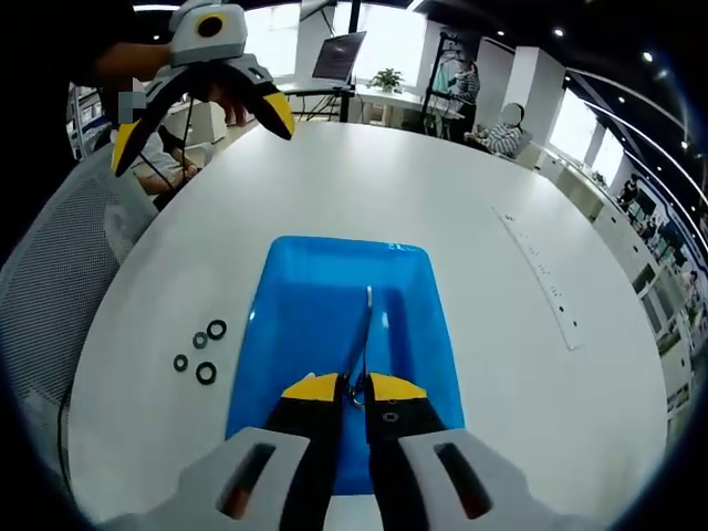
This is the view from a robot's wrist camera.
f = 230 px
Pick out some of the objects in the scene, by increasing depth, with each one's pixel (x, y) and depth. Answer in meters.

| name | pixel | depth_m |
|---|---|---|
| black rubber ring | [180, 362] | 0.140 |
| black rubber ring | [200, 339] | 0.158 |
| blue plastic tray | [308, 306] | 0.194 |
| green potted plant | [388, 80] | 2.197 |

